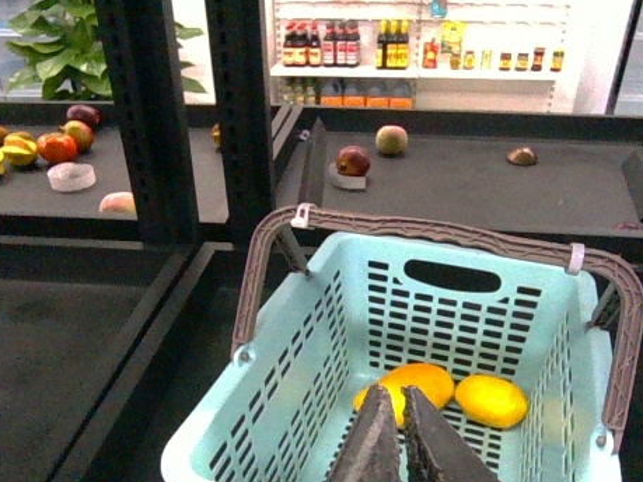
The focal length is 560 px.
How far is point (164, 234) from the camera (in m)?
0.90
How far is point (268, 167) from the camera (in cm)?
86.0
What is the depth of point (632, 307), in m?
0.37
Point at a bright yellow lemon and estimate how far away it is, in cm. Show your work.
Pixel: (493, 400)
Opposite edges: (455, 389), (527, 413)
Apparent size = √((527 - 455)² + (413 - 389)²) = 76 px
Real size ≈ 8.2 cm
Distance from the camera = focal length · real size / apparent size = 560 · 8.2 / 76 = 60.4 cm
